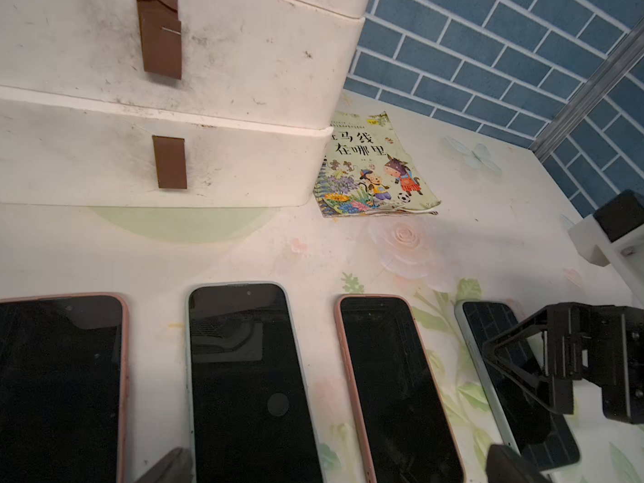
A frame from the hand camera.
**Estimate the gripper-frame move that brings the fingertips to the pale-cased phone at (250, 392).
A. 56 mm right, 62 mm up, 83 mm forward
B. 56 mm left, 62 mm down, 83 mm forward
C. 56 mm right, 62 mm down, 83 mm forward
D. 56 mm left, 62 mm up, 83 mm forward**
B.

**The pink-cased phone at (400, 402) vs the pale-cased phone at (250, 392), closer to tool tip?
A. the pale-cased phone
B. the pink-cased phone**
A.

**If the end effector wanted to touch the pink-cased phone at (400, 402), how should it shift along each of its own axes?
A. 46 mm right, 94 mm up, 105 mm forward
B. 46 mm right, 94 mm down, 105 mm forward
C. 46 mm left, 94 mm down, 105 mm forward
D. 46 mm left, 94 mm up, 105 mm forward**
B.

